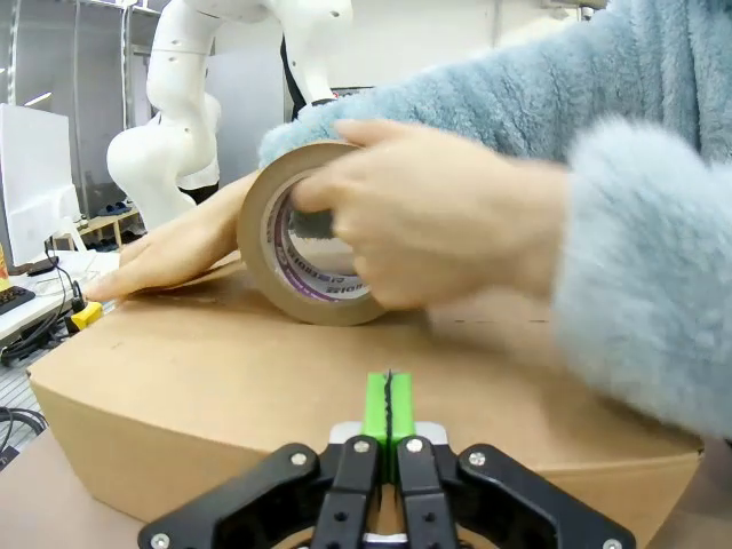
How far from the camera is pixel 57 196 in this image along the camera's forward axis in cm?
87.1

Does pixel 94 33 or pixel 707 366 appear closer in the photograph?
pixel 707 366

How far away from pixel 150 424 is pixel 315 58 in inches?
22.26

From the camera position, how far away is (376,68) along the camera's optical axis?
11.615 ft

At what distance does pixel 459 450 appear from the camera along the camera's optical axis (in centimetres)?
14.2

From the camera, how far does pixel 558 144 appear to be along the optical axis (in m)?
0.274

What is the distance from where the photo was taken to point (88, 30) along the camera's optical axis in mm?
2199

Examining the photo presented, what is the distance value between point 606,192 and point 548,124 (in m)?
0.179

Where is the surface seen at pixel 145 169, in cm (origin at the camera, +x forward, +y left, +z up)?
(58.5, 36.2, 19.0)

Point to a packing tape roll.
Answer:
(307, 235)

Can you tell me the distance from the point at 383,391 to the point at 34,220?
1009 millimetres

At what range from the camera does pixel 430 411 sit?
0.544 ft

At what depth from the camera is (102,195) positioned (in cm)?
286.5

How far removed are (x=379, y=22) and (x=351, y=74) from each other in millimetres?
609

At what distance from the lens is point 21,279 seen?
0.854 metres

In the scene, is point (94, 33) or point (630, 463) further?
point (94, 33)

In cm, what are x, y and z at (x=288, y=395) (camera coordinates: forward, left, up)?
(17.9, 3.5, -5.0)

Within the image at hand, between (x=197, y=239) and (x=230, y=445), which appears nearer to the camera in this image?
(x=230, y=445)
